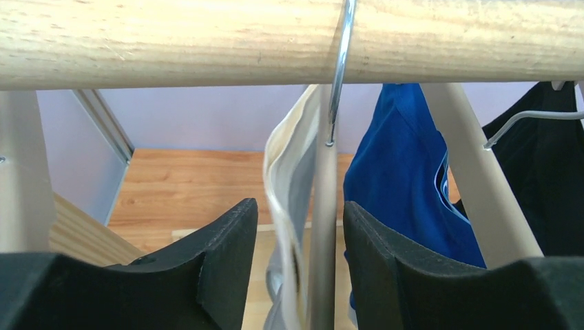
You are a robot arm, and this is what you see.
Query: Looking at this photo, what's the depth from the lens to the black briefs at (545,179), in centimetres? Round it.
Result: 26 cm
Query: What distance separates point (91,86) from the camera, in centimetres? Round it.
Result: 9 cm
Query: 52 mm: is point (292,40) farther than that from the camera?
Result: yep
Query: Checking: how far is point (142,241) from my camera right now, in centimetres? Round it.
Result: 61 cm
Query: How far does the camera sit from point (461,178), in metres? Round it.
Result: 0.17 m
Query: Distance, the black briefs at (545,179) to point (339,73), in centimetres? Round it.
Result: 27 cm
